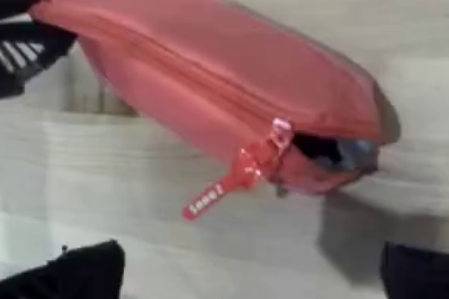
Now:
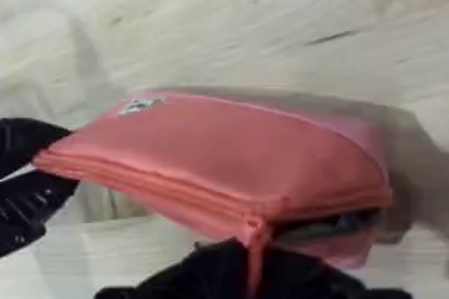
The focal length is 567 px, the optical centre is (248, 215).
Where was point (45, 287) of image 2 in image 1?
out of view
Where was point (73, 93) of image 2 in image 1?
out of view
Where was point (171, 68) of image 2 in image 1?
out of view
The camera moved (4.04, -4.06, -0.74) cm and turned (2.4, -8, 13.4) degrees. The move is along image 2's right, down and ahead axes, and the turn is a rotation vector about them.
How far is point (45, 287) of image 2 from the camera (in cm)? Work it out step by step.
In image 1: out of view, so can't triangulate
Depth by eye ≈ 53.2 cm
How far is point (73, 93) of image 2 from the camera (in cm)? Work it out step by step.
In image 1: out of view, so can't triangulate
Depth by eye ≈ 45.8 cm
